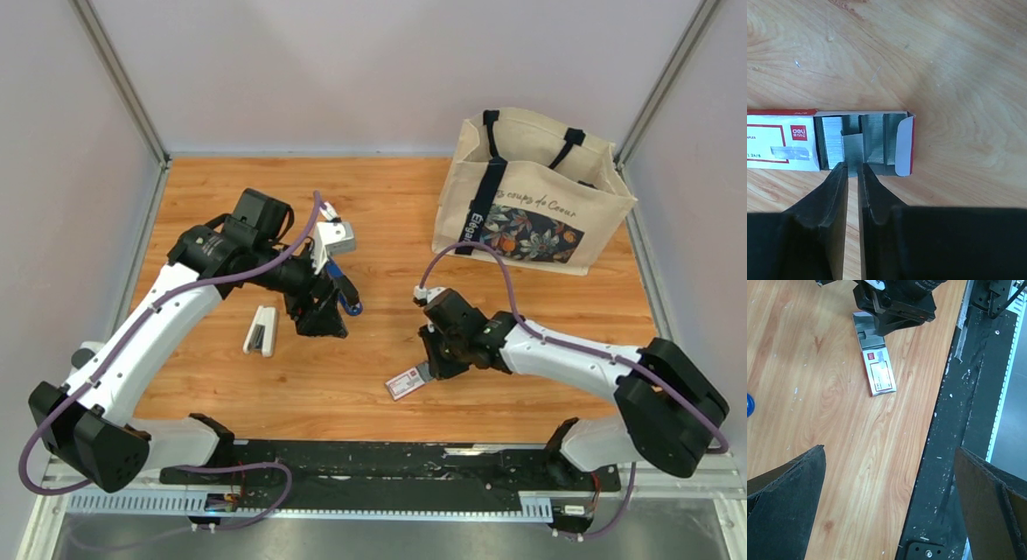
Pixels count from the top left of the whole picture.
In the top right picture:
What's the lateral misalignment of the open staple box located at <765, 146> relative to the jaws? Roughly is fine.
Roughly 6 centimeters left for the open staple box located at <765, 146>.
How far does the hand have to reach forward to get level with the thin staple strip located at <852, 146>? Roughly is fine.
1 centimeter from the fingertips.
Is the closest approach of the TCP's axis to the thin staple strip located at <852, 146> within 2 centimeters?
yes
